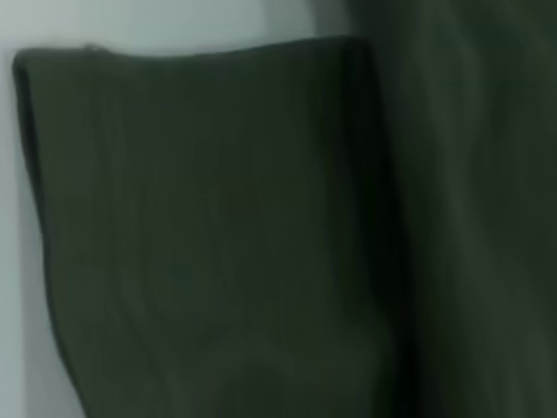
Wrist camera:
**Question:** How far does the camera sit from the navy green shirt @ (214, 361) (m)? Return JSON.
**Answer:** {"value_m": 0.208}

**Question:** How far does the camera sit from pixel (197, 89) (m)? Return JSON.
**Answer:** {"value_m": 0.231}

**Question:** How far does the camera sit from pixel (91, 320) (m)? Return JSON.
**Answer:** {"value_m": 0.199}

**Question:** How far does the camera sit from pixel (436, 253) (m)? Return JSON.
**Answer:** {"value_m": 0.242}

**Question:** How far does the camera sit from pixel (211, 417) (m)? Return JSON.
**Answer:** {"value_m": 0.204}

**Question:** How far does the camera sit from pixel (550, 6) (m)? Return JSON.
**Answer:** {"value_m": 0.290}

